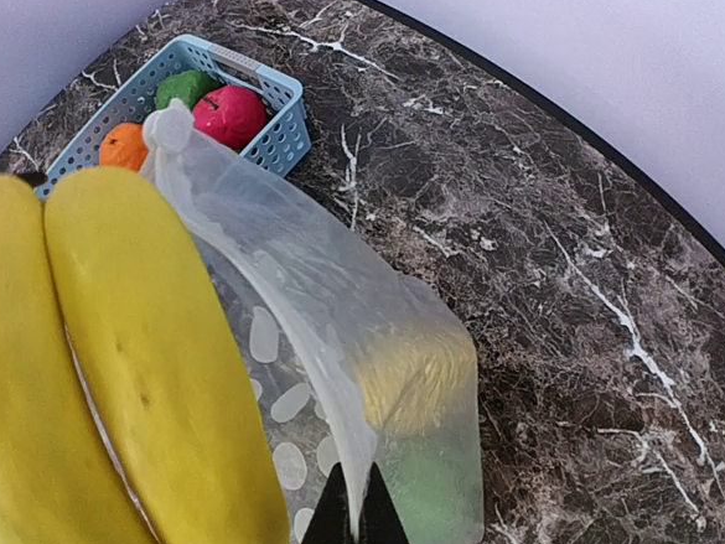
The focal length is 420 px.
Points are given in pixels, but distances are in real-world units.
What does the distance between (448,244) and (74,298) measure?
13.04 inches

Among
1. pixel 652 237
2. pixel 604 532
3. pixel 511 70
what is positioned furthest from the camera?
pixel 511 70

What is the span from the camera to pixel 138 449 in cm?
7.0

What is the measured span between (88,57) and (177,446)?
2.471 feet

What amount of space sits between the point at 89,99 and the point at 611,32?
674 millimetres

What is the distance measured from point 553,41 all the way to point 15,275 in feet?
1.520

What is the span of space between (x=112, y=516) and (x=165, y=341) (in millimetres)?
40

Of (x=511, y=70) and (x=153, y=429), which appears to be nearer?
(x=153, y=429)

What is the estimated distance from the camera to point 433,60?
44.6cm

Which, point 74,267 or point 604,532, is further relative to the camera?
point 604,532

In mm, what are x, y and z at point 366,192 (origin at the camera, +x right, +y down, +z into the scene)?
(4, -75, 399)

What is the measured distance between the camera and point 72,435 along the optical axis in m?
0.065

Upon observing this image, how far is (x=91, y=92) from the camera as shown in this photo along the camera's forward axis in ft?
1.692

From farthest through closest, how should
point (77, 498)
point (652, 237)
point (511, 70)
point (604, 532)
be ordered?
point (511, 70)
point (652, 237)
point (604, 532)
point (77, 498)

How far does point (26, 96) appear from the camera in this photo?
50.7 centimetres

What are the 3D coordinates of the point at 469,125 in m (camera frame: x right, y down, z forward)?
(0.110, -0.150, 0.412)

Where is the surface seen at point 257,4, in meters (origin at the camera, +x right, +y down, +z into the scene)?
(-0.153, -0.392, 0.524)

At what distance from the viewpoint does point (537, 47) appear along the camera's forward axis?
38.4cm

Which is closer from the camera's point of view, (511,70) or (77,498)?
(77,498)

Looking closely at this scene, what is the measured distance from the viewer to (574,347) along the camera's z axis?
0.331 m

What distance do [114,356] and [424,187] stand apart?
13.90 inches

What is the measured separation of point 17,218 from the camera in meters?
0.071

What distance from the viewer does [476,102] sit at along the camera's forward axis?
420mm
